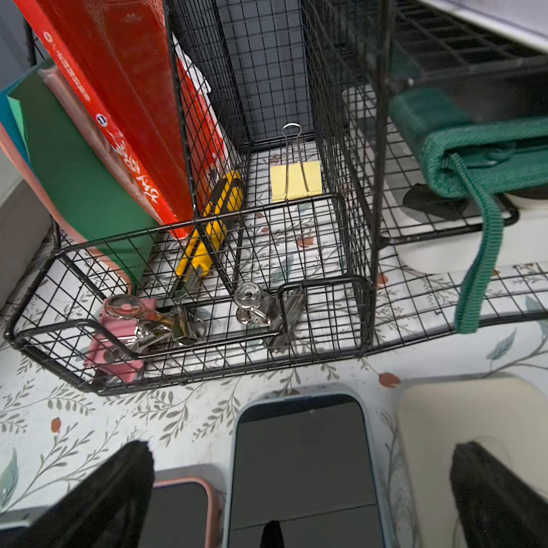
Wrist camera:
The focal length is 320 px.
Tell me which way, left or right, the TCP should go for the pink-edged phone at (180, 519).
Left, that's it.

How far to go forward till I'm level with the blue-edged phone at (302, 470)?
4.0 centimeters more.

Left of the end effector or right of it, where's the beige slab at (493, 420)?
Right!

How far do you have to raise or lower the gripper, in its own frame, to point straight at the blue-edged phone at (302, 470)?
You'd move 6.5 centimeters down.

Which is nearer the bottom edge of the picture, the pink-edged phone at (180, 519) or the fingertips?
The pink-edged phone at (180, 519) is nearer the bottom of the picture than the fingertips.

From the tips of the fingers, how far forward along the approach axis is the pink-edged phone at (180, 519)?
I'd say 2.5 centimeters.

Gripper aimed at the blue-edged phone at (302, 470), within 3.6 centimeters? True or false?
false

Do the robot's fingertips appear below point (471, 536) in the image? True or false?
False.

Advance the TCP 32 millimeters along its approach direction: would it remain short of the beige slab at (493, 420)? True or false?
true

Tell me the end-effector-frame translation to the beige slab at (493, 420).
You'd move 9.8 centimeters right, 4.9 centimeters down and 5.6 centimeters forward.

